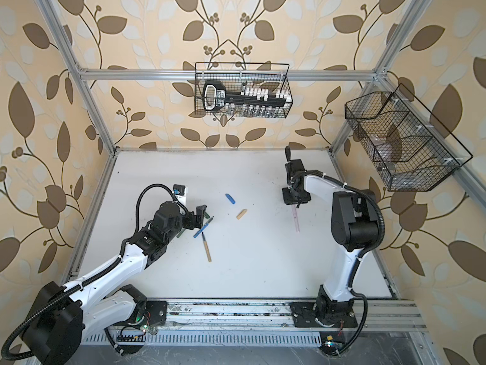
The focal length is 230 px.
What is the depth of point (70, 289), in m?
0.432
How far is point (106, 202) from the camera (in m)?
1.046
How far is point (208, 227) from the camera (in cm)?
95.4
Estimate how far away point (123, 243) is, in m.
0.576
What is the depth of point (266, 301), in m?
0.780
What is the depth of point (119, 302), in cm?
61.0
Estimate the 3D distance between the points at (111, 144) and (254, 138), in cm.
75.2
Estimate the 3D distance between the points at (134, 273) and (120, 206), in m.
0.520
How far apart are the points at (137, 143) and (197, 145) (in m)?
0.321
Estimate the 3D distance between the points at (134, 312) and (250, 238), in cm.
48.1
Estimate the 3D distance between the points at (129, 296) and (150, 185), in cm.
31.6
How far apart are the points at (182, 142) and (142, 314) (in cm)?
79.4
